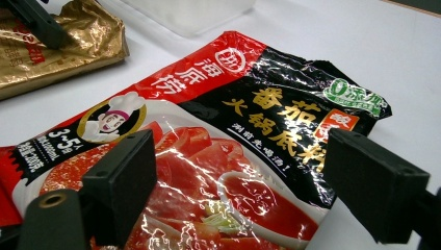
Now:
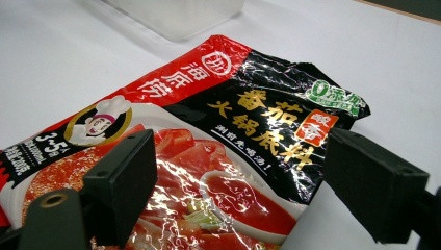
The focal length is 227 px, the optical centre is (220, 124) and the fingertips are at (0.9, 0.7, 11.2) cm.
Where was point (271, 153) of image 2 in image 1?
[290, 154]
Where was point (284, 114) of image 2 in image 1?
[302, 113]
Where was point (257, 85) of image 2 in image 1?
[272, 83]
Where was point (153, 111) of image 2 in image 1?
[168, 109]
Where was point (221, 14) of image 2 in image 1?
[232, 9]
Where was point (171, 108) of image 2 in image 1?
[185, 106]
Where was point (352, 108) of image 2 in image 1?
[373, 109]
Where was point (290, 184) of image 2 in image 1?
[310, 187]
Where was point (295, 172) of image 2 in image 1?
[314, 174]
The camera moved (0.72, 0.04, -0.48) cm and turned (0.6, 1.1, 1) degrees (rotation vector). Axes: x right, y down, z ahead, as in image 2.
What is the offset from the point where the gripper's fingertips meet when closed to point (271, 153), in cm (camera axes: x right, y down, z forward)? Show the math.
Same point in image 1: (290, 154)
Lens distortion: small
With the camera's turn undone = (290, 154) rotated by (-0.6, -1.1, -1) degrees = (286, 155)
Disparity in x = 286 - 271 = 15 px
Pixels from centre = 286 - 220 = 66 px
Depth = (focal length * move right - pixels from centre * move ahead) / disparity = (227 * 0.72 - 66 * (-0.48)) / 15 = (163.44 - (-31.68)) / 15 = 195.12 / 15 = 13.0 cm
Right of the camera = (x - centre x) * depth / focal length = (271 - 220) * 13.0 / 227 = 2.9 cm
Down from the camera = (y - centre y) * depth / focal length = (153 - 124) * 13.0 / 227 = 1.7 cm
From the fingertips = (right, down, depth) - fingertips = (2.9, 1.7, 13.0) - (0.9, 0.7, 11.2) = (2.0, 1.0, 1.8) cm
Would closing now pinch that exact spot? maybe
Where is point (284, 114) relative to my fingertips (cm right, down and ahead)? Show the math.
Same point in image 1: (302, 113)
Lens distortion: small
With the camera's turn undone = (302, 113) rotated by (-0.6, -1.1, -1) degrees = (297, 114)
Disparity in x = 297 - 284 = 13 px
Pixels from centre = 297 - 220 = 77 px
Depth = (focal length * move right - pixels from centre * move ahead) / disparity = (227 * 0.72 - 77 * (-0.48)) / 13 = (163.44 - (-36.96)) / 13 = 200.4 / 13 = 15.4 cm
Right of the camera = (x - centre x) * depth / focal length = (284 - 220) * 15.4 / 227 = 4.3 cm
Down from the camera = (y - centre y) * depth / focal length = (114 - 124) * 15.4 / 227 = -0.7 cm
From the fingertips = (right, down, depth) - fingertips = (4.3, -0.7, 15.4) - (0.9, 0.7, 11.2) = (3.4, -1.4, 4.2) cm
Would closing now pinch that exact spot? no
